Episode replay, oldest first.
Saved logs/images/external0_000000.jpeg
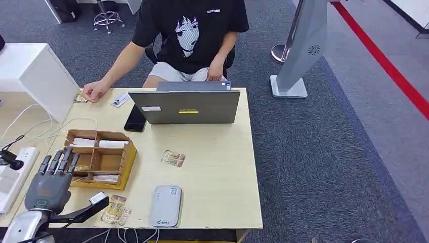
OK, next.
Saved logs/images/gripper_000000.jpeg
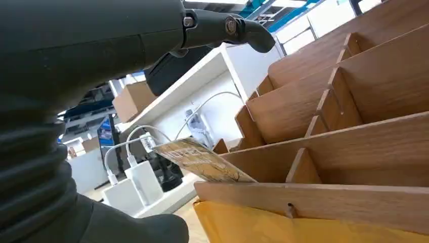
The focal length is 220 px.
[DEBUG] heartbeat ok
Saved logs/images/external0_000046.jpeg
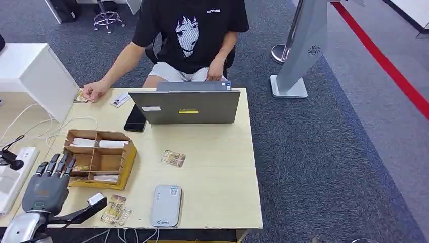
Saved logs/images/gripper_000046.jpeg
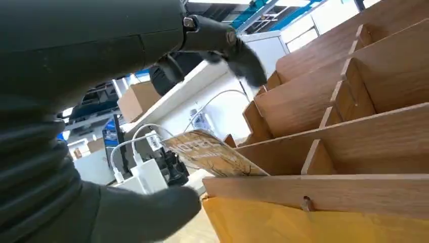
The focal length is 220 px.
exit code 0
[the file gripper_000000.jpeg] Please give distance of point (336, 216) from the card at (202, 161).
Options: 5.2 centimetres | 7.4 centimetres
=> 7.4 centimetres
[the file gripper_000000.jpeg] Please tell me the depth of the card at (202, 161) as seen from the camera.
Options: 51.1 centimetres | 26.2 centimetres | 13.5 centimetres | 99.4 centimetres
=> 13.5 centimetres
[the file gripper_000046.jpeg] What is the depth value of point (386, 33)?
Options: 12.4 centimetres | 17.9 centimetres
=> 17.9 centimetres
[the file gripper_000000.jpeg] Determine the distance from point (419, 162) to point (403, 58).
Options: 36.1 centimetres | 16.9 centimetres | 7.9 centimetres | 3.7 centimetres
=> 7.9 centimetres
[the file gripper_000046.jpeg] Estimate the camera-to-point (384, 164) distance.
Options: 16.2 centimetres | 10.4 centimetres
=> 10.4 centimetres
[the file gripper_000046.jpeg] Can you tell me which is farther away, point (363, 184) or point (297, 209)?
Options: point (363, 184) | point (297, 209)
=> point (297, 209)
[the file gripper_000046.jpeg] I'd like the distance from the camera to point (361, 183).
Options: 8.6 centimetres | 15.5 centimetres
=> 8.6 centimetres
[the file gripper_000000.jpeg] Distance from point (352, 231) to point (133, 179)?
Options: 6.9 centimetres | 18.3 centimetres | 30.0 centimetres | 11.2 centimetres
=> 30.0 centimetres
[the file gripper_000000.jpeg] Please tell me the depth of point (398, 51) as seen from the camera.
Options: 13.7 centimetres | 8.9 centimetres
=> 13.7 centimetres
